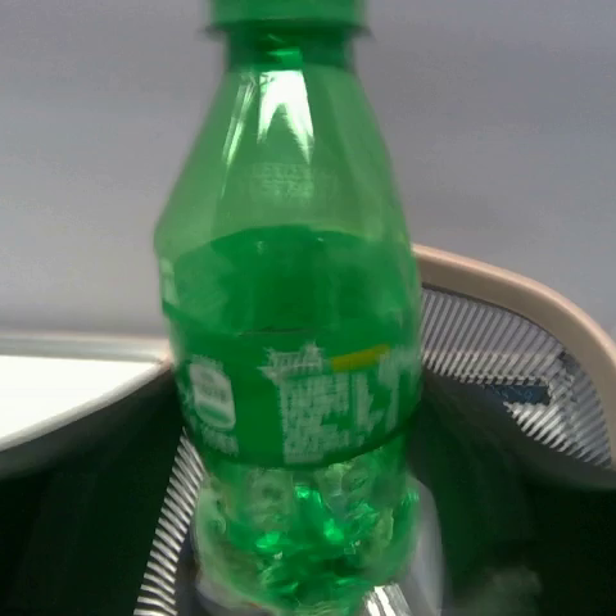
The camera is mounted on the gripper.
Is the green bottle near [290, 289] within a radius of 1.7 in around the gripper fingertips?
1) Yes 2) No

2

